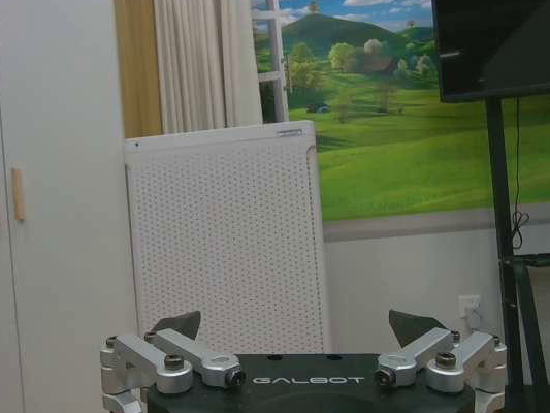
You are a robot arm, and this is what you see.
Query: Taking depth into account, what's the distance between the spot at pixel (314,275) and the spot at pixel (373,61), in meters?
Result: 0.987 meters
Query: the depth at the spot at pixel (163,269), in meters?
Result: It's roughly 1.164 meters from the lens.
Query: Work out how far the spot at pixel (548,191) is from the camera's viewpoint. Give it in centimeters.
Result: I'd say 157.2 centimeters.
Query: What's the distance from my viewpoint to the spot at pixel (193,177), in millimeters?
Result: Roughly 1167 millimeters from the viewpoint.
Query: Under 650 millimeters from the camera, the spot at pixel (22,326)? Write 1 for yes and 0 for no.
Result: 0
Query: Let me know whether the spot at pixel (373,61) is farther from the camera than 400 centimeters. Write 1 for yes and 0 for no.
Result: 0
